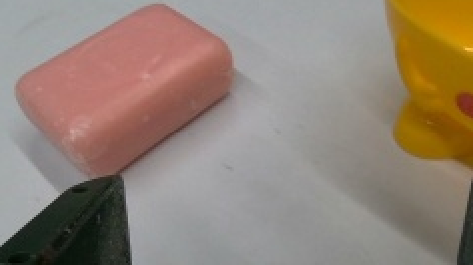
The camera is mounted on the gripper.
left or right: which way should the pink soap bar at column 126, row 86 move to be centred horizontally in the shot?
right
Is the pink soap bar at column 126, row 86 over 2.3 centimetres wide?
yes
